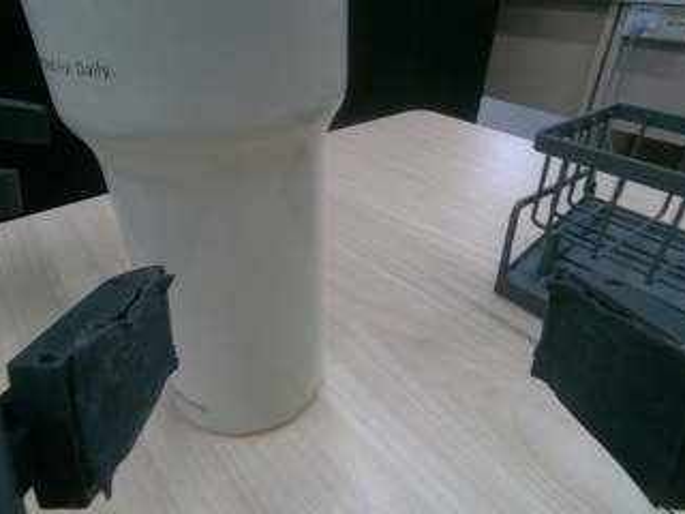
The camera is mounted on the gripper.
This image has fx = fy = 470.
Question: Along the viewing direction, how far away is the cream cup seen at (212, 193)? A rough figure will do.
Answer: 6 in

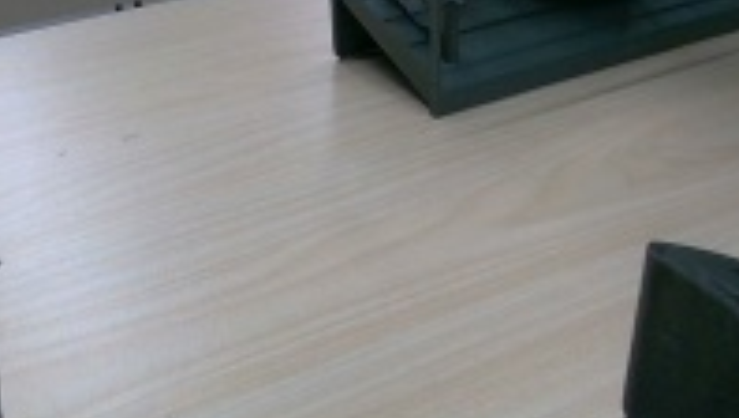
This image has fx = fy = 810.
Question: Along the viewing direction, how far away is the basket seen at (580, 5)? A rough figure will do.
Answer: 17 in

